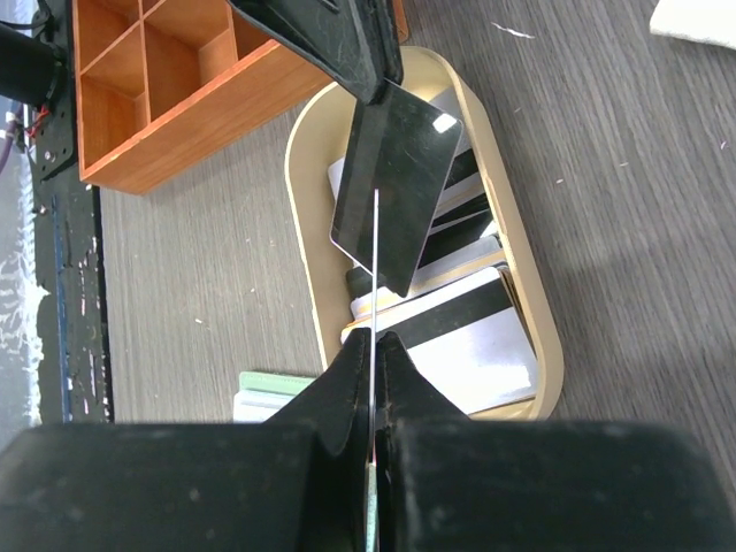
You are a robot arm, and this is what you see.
Input: How far does pixel (400, 304) sit from pixel (116, 140)?
A: 19.9 cm
B: 30.5 cm
Output: B: 30.5 cm
Input: Could you tell me how far apart pixel (395, 50) and pixel (699, 338) really are?
A: 3.9 cm
B: 6.3 cm
C: 16.4 cm
D: 10.1 cm
Output: C: 16.4 cm
Input: Report the depth difference of pixel (165, 234) with respect to pixel (301, 363).
A: 9.1 cm
B: 5.0 cm
Output: A: 9.1 cm
Input: pixel (116, 140) further than 61 cm from cam
A: Yes
B: No
Output: B: No
Input: From the camera's point of view, is pixel (699, 338) more than 30 cm away?
A: Yes
B: No
Output: B: No
